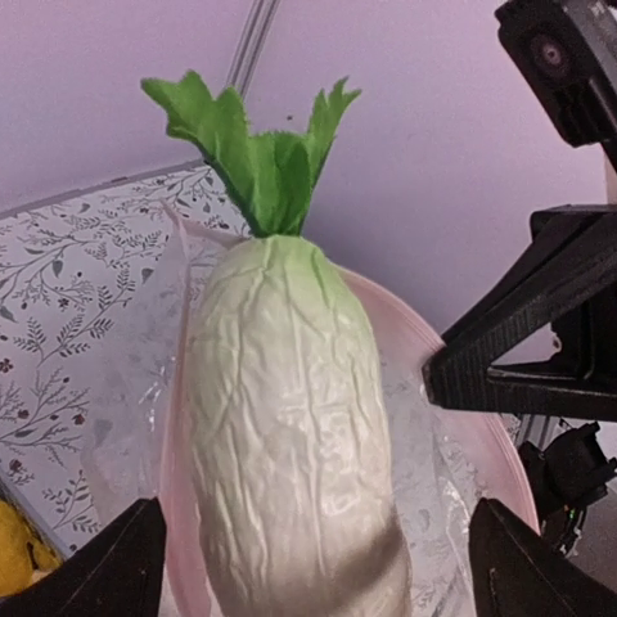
Which direction along the image's vertical axis must the gripper shift to point at the radish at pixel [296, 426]?
up

